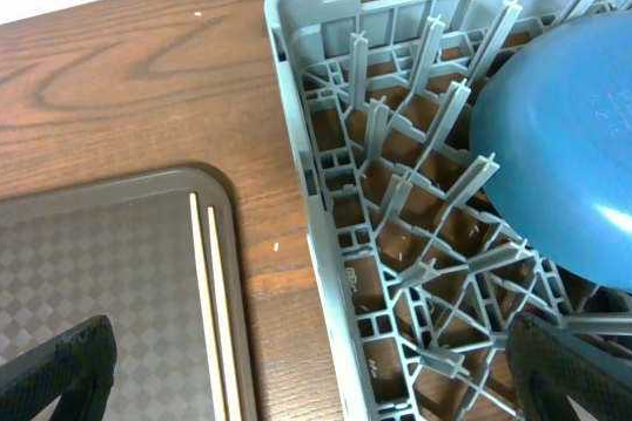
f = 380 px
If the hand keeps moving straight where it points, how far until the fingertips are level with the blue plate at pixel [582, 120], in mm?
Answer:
Around 150 millimetres
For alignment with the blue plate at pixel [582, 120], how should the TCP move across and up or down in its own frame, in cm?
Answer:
15.5 centimetres right, 2.7 centimetres up
